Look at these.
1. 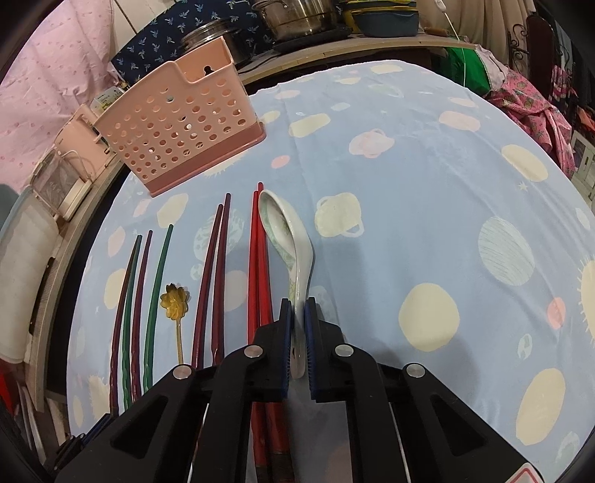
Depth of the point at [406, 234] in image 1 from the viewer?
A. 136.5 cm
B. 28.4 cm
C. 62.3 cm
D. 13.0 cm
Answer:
D
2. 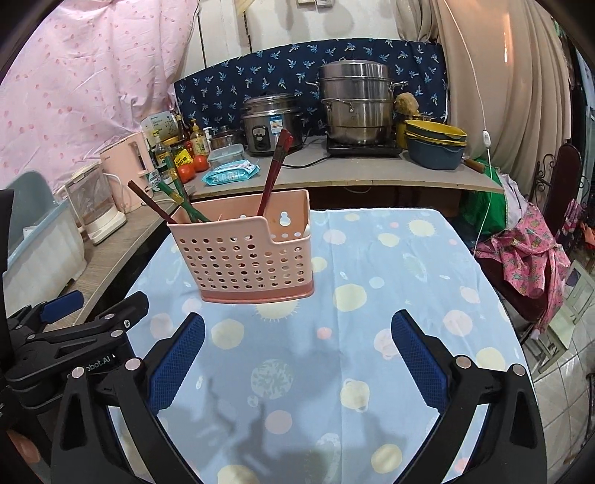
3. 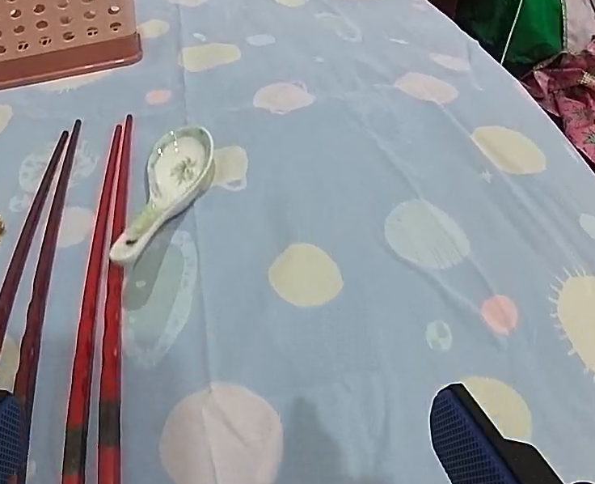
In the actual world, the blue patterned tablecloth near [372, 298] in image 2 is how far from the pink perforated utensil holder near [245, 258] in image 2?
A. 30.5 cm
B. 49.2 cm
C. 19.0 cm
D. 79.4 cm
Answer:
C
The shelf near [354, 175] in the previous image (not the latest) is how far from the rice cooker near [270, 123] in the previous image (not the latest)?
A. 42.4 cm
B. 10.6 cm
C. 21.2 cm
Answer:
A
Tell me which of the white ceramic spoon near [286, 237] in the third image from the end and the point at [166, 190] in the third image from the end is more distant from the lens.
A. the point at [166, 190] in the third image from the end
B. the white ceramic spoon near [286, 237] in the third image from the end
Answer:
A
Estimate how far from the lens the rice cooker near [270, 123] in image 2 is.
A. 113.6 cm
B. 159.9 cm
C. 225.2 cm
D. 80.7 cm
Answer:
D
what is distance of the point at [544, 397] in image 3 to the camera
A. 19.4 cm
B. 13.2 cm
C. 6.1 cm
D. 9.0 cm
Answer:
A
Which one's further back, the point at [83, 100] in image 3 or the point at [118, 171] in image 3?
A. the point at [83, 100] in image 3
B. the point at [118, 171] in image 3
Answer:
A
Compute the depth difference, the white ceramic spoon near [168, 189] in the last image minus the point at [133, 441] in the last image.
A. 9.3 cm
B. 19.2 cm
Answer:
A
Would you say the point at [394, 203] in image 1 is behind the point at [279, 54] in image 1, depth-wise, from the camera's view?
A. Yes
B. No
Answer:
B
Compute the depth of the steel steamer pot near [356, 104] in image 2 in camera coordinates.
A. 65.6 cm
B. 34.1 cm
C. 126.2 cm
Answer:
A
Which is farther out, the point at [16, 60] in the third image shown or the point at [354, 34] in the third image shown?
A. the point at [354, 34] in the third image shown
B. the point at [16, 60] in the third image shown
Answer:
A
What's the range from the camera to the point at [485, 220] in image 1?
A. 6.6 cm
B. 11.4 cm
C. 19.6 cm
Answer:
B
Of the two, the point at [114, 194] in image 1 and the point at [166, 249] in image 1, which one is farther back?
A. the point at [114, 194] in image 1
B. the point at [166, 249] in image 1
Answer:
A
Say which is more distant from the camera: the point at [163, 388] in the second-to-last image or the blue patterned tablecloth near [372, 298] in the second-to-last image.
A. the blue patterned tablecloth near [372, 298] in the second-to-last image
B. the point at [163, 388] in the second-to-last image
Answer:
A
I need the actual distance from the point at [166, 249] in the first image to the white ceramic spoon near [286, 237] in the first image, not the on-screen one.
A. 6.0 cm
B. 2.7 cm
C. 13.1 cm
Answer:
C
